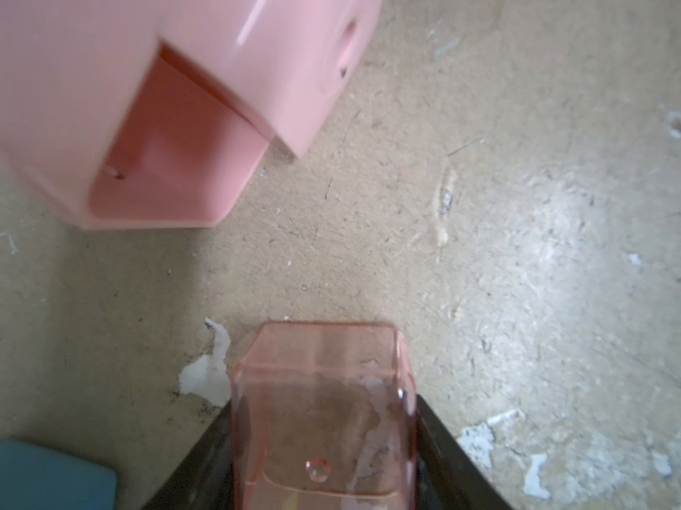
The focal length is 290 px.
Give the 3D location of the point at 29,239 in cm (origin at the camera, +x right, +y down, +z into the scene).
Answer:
(-11.8, -0.5, 10.3)

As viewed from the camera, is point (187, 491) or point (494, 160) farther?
point (494, 160)

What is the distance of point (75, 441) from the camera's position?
111 millimetres

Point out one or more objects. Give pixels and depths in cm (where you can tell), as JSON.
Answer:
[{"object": "clear pink tray", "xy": [321, 397]}, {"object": "pink pencil sharpener", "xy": [55, 110], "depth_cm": 4.2}]

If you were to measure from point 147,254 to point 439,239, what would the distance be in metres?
0.102

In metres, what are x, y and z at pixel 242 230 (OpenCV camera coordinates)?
(-0.034, -0.008, 0.098)

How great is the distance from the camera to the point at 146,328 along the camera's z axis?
104mm

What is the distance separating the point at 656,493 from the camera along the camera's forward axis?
0.100 meters

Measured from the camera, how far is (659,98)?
0.087 m

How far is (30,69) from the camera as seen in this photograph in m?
0.041

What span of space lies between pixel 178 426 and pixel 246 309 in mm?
52

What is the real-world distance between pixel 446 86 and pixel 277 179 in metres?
0.060

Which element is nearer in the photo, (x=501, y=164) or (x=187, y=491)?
(x=187, y=491)

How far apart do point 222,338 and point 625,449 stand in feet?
0.461

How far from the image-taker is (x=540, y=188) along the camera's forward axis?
9.2 centimetres

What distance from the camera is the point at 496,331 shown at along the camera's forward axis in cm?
9.7

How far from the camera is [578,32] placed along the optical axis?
0.284 ft

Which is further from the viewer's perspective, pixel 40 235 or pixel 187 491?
pixel 40 235
